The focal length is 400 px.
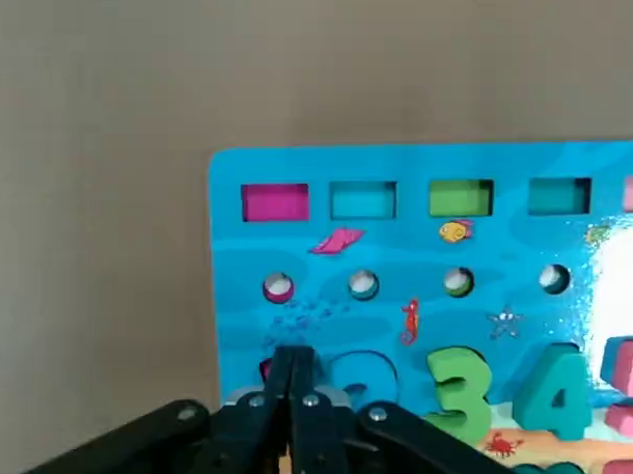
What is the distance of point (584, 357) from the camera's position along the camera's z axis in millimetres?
140

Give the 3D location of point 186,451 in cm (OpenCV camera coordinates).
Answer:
(-2.6, 4.4, 8.1)

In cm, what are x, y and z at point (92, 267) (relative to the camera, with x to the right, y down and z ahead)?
(-8.8, 1.2, 15.7)

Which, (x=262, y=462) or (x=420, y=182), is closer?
(x=262, y=462)

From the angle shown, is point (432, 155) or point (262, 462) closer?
point (262, 462)

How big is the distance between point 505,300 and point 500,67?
8.8 cm

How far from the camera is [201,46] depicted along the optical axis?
0.486 feet

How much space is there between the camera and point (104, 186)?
0.504ft

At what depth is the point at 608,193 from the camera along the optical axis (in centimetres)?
13.4

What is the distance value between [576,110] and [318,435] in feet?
0.50

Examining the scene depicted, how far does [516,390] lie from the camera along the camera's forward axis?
0.463ft

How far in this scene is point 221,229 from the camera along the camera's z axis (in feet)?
0.45

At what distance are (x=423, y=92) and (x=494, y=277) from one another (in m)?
0.07

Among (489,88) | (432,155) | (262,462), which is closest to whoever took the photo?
(262,462)

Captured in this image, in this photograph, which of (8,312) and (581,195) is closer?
(581,195)

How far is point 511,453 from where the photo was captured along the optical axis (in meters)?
0.15

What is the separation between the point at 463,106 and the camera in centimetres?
15.3

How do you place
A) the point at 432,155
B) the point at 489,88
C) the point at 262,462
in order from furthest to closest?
the point at 489,88, the point at 432,155, the point at 262,462

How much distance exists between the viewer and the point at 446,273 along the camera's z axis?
135mm

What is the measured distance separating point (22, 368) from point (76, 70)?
0.393 ft

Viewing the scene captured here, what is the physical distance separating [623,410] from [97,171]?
0.704ft

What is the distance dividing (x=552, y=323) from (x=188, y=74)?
0.519 ft

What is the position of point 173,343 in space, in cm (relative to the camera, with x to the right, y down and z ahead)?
(-5.8, 4.3, 16.2)
